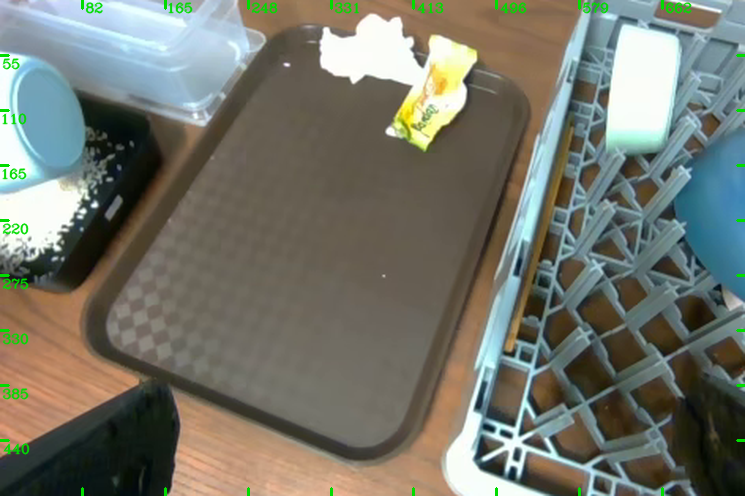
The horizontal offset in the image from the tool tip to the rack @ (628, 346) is 173 mm to the right.
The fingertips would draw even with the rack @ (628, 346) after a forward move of 276 mm.
